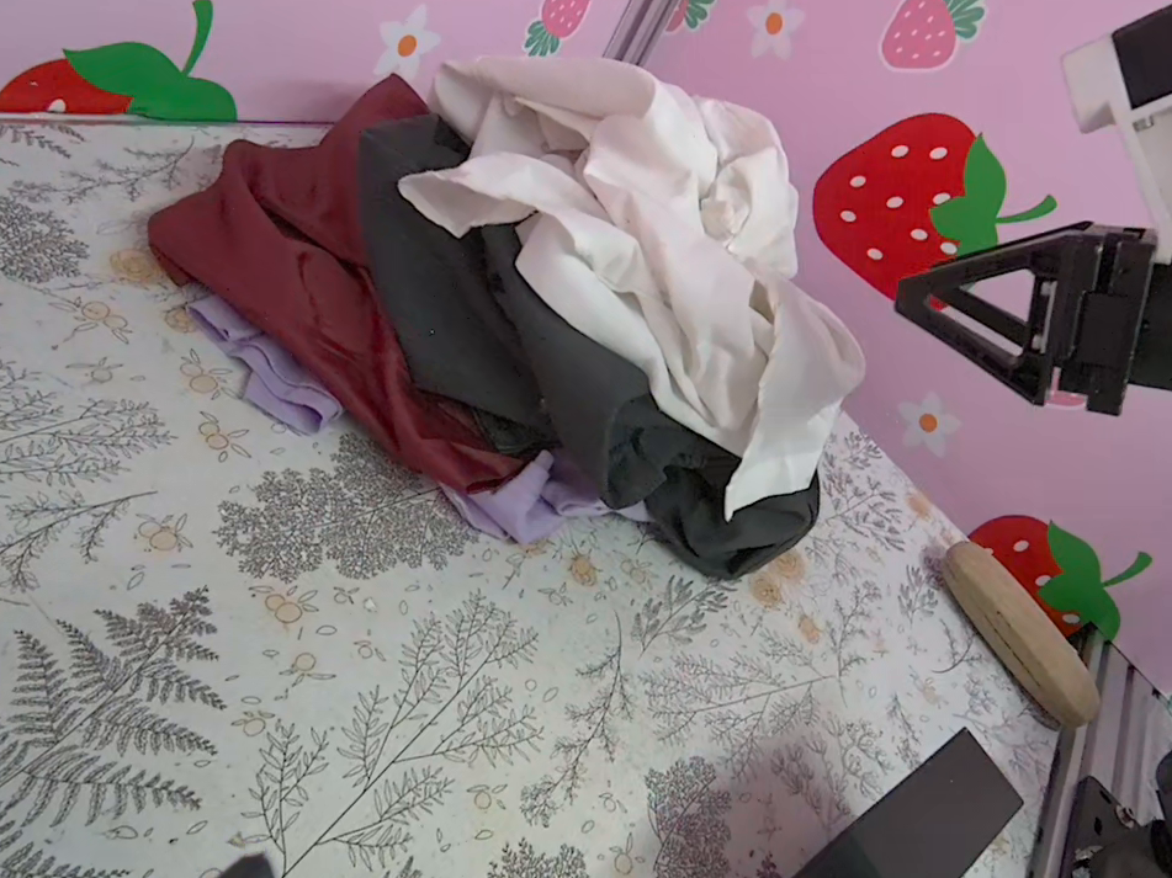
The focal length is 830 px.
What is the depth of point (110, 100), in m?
0.509
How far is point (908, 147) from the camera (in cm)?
76.7
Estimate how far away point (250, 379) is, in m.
0.435
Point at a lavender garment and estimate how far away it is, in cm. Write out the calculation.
Position in the image: (280, 387)
Edge pixels: (191, 303), (322, 429)
Size in pixels = √((322 − 191)² + (429 − 303)²) = 182 px
Physical size ≈ 9.3 cm
Depth = focal length × physical size / size in pixels = 830 × 9.3 / 182 = 42.4 cm
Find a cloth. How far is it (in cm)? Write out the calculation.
Position in the image: (642, 182)
Edge pixels: (484, 59), (838, 407)
Size in pixels = √((838 − 484)² + (407 − 59)²) = 496 px
Physical size ≈ 29.6 cm
Depth = focal length × physical size / size in pixels = 830 × 29.6 / 496 = 49.5 cm
